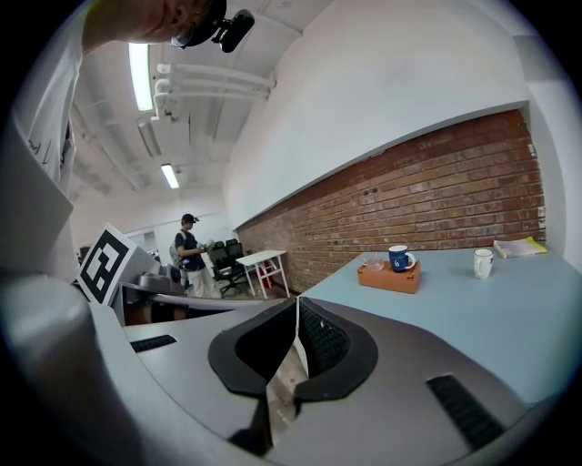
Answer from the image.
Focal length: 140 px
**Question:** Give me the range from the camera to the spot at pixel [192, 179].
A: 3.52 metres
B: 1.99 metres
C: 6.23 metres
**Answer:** A

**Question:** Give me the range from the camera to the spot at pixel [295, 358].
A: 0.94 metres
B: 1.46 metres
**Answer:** A

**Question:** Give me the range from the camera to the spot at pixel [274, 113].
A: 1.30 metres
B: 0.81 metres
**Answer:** A

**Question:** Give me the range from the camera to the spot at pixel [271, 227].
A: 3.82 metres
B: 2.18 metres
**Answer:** B

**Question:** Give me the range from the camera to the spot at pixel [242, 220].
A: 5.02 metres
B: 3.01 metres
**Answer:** B

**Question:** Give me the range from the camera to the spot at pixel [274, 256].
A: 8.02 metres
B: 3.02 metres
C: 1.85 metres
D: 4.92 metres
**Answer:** C

